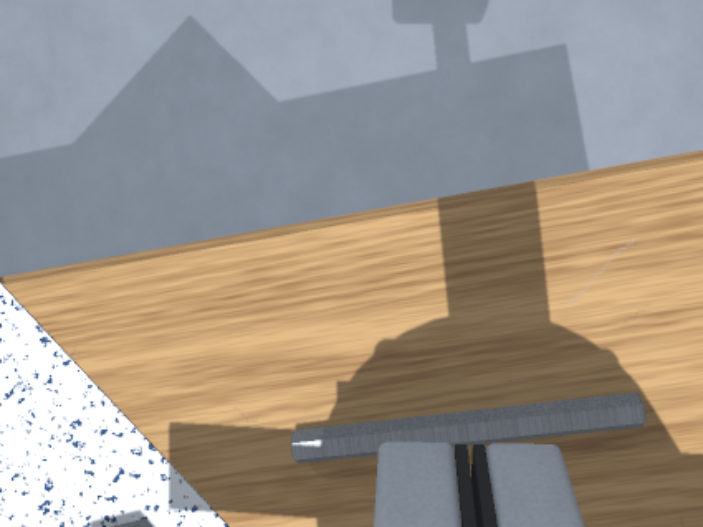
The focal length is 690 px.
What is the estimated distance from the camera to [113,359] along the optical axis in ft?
0.495

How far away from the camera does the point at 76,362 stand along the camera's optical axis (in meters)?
0.152

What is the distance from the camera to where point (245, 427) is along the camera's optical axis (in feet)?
0.481

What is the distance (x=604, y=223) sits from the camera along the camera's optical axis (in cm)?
13.2

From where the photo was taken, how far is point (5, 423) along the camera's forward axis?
155 mm

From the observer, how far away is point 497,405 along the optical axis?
137mm

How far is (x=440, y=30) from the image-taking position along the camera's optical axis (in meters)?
0.802

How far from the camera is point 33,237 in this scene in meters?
0.907

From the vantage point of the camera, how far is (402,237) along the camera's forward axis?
0.454 ft

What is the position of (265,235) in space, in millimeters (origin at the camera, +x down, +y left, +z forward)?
(-6, 18, 144)

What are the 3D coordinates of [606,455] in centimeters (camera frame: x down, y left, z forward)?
(3.7, -5.0, 13.4)
